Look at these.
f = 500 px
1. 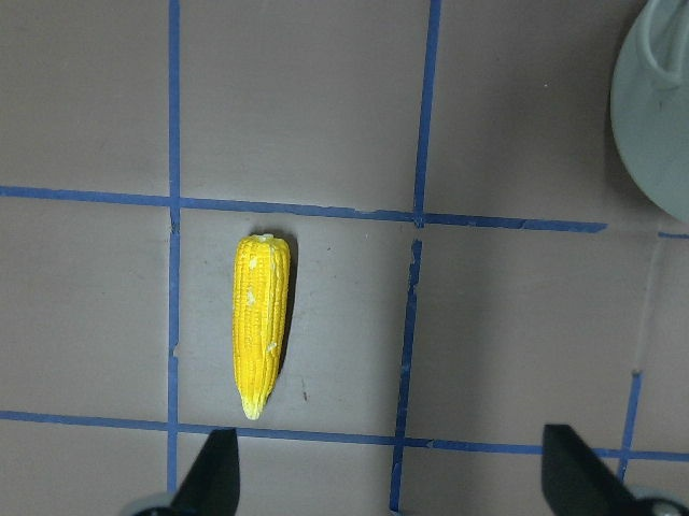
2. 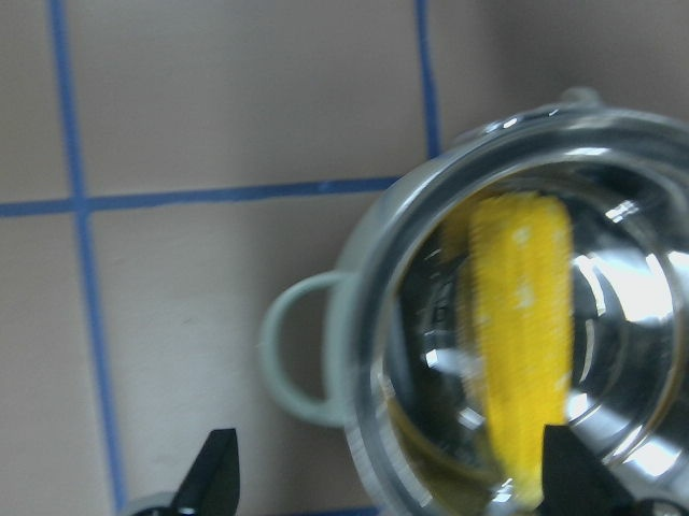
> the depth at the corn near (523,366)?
31.1 centimeters
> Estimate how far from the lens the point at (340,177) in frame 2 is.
33.8 centimeters
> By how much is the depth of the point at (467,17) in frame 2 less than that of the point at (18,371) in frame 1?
17.5 centimeters
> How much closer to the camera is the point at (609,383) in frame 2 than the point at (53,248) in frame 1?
13.0 centimeters
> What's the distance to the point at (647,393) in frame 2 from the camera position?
35.1 centimeters
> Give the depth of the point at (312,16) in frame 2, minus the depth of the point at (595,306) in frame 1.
-16.4 centimeters
